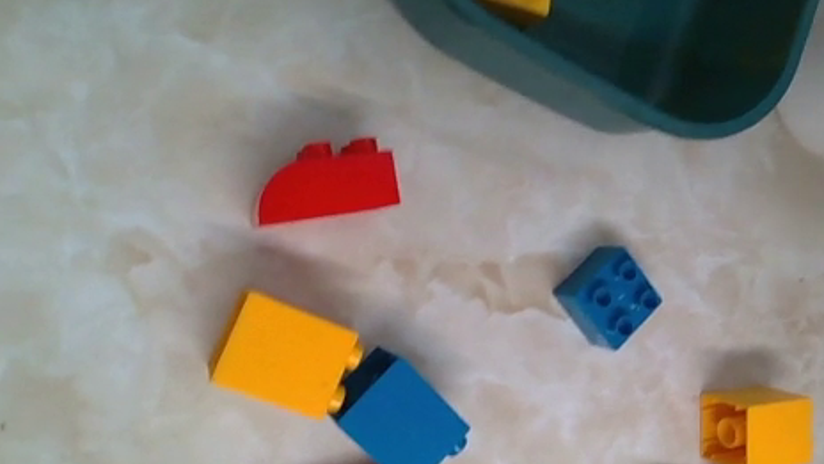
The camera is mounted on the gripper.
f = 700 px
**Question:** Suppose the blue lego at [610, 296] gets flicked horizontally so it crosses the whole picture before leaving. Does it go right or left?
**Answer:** left

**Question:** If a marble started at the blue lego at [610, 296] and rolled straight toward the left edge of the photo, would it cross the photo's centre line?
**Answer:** yes

